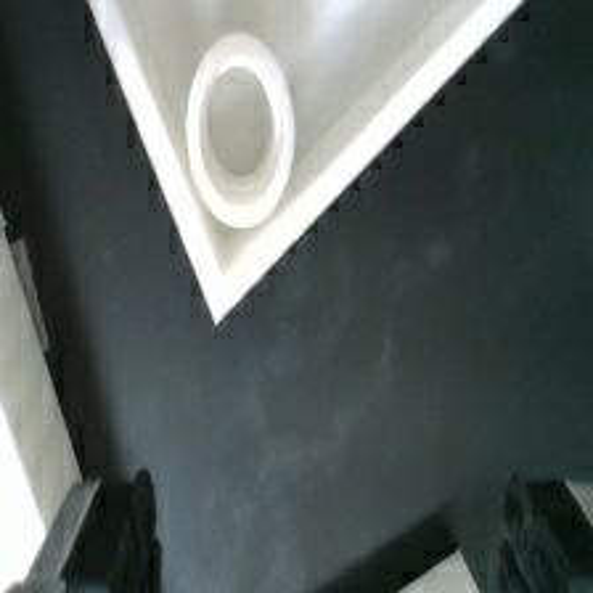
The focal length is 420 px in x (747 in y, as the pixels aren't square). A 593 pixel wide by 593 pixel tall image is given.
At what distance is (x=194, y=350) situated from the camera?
0.544 ft

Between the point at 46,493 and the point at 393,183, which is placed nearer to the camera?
the point at 46,493

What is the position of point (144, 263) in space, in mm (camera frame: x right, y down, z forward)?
(-58, -6, 156)

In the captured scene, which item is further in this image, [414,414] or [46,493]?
[414,414]

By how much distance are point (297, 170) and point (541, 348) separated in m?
0.13

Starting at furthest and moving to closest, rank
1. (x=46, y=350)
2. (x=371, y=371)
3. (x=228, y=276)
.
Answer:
1. (x=371, y=371)
2. (x=46, y=350)
3. (x=228, y=276)

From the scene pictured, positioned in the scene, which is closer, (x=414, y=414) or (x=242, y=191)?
(x=242, y=191)

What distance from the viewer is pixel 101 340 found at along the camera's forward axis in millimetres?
158

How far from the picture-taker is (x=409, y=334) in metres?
0.18

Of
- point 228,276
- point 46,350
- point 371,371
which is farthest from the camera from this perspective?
point 371,371

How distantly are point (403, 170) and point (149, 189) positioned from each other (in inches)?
3.90

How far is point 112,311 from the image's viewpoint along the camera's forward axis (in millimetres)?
157

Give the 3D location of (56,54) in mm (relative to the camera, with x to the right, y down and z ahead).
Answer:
(-81, -44, 139)

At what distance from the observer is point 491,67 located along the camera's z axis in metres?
0.17

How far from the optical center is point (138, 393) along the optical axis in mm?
164

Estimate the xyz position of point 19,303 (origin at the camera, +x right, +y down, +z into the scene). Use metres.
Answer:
(-0.098, 0.002, 0.146)

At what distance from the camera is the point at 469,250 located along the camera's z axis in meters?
0.18

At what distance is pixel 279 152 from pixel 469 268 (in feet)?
0.33

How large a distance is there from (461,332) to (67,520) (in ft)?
0.54

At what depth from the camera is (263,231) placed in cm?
13.2

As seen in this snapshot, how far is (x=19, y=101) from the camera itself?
0.457 feet

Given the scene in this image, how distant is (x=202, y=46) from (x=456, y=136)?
10.3cm
